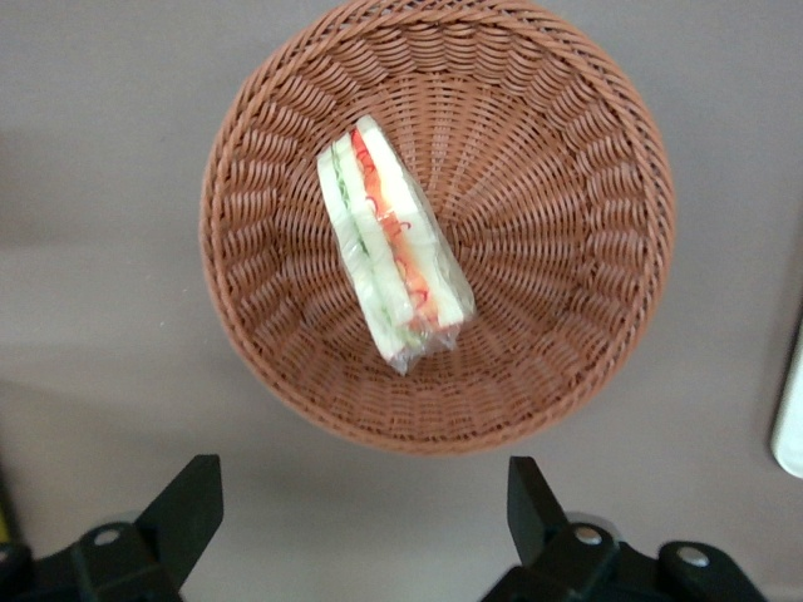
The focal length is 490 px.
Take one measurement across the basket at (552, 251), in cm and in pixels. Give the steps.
Physical size ≈ 28.7 cm
Opposite edges: (200, 227), (673, 227)
Size in pixels = 673 − 200 = 473 px
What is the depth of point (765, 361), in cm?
37.7
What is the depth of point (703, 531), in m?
0.432
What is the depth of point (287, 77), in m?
0.274
